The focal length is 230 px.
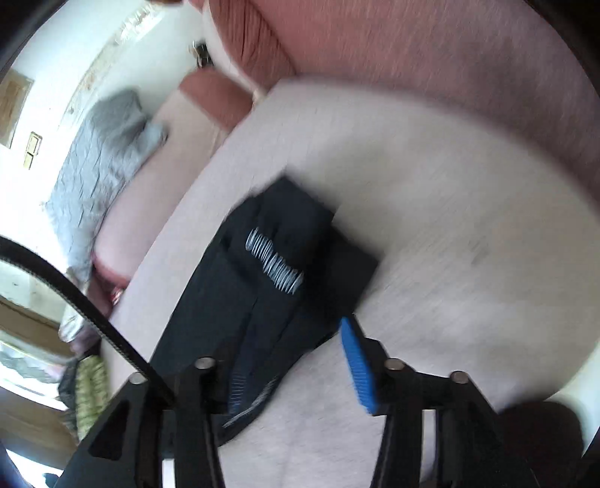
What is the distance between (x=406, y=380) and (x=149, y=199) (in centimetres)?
72.6

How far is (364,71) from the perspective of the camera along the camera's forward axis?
26.9 centimetres

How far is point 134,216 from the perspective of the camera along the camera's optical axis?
58.0cm

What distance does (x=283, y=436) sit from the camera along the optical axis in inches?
5.82

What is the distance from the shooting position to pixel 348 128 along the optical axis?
255 mm

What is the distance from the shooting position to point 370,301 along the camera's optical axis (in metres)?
0.161

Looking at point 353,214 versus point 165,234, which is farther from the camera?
point 165,234

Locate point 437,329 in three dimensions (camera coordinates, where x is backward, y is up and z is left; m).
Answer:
(-0.126, -0.046, -0.091)

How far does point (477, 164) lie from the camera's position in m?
0.143

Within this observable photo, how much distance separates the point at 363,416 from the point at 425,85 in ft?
1.126

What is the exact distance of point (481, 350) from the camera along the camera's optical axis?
10.1 centimetres

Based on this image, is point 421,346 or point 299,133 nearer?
point 421,346

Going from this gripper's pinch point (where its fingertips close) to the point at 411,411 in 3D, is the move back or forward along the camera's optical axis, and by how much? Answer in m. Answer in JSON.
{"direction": "back", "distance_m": 0.081}

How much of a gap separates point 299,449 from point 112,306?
3.041 ft

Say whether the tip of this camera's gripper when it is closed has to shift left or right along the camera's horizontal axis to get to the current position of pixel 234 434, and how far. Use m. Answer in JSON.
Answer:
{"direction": "left", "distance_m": 0.062}

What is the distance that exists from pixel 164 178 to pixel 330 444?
68.5 cm

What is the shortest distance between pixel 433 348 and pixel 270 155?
12.97 inches

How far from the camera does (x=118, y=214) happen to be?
562 mm

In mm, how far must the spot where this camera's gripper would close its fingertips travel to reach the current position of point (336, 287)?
50

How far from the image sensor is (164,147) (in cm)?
49.8

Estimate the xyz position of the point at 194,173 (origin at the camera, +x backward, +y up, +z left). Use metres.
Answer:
(-0.573, 0.238, 0.288)

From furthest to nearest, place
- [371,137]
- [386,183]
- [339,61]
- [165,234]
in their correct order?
[165,234] > [339,61] > [371,137] > [386,183]

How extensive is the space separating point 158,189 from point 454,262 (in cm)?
69.5

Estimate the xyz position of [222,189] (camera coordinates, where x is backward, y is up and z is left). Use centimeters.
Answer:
(-39.0, 12.5, 13.6)

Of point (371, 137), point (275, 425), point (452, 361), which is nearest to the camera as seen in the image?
point (452, 361)

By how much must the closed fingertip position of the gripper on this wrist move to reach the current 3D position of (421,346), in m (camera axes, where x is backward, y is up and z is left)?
(0.001, -0.021, -0.080)
